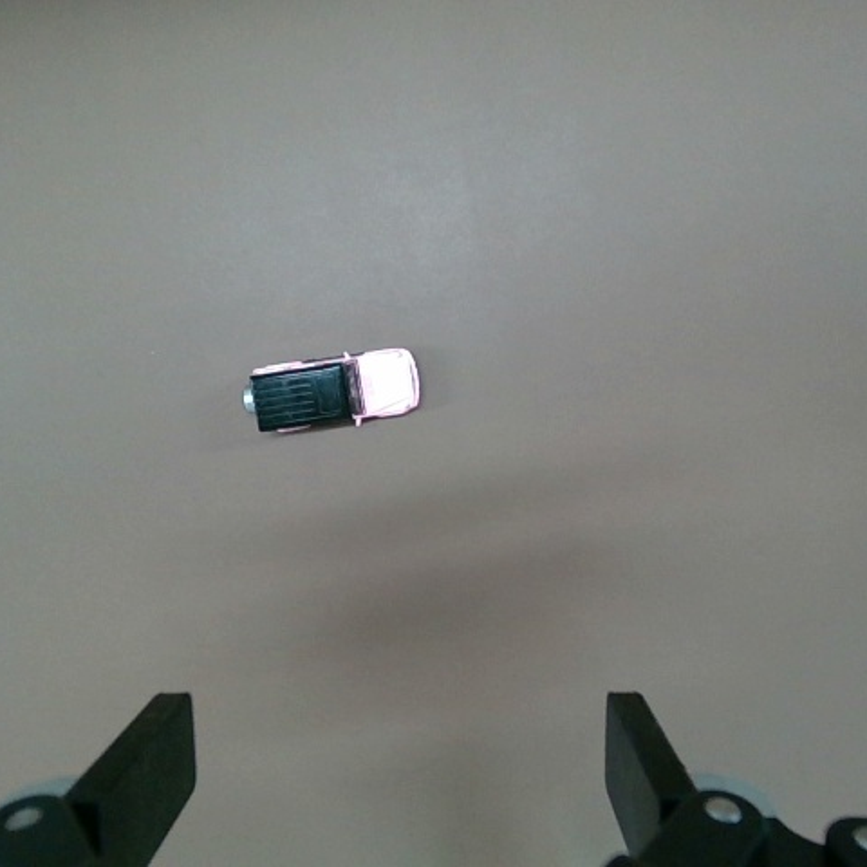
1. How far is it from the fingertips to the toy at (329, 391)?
Something like 37.8 centimetres.
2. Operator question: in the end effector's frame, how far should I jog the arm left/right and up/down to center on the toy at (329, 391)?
You'd move 7.7 centimetres to the left and 6.8 centimetres up.
